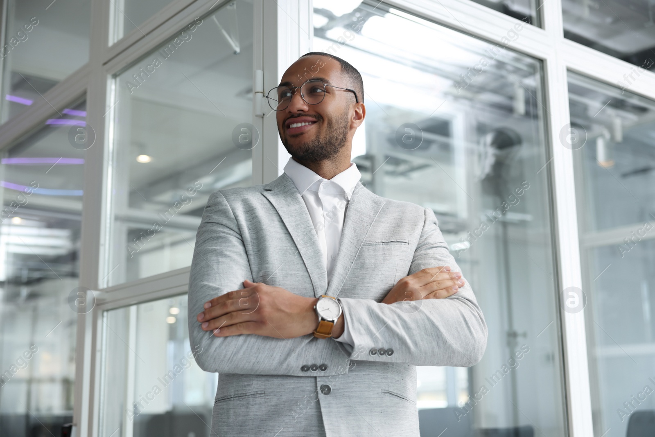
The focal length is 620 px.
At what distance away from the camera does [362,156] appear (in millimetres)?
2713

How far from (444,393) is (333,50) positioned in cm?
247

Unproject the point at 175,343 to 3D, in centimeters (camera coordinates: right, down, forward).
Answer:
(-65, 53, 265)

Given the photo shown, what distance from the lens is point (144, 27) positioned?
261cm

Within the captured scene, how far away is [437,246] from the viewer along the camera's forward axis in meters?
1.52

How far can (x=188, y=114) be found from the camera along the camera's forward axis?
7.85ft

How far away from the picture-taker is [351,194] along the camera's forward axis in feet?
5.11

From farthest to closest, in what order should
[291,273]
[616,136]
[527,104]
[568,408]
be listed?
[616,136]
[527,104]
[568,408]
[291,273]

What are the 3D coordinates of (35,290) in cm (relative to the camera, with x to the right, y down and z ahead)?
(-169, 42, 359)

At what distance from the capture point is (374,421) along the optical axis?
1.29 m

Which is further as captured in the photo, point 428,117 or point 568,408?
point 428,117

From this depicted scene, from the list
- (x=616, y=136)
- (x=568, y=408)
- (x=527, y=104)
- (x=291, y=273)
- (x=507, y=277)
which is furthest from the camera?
(x=507, y=277)

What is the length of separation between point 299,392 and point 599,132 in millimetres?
2868

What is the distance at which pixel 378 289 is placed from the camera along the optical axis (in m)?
1.39

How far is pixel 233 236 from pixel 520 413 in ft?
8.58

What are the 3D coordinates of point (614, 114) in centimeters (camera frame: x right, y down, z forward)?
(154, -56, 335)

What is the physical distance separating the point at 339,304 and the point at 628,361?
8.70ft

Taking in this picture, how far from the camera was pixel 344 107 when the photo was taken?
159 centimetres

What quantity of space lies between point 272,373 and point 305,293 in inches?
7.6

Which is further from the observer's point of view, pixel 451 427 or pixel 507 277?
pixel 507 277

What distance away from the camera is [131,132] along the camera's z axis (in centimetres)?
267

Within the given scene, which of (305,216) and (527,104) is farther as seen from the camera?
(527,104)

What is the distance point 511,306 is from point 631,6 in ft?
6.96
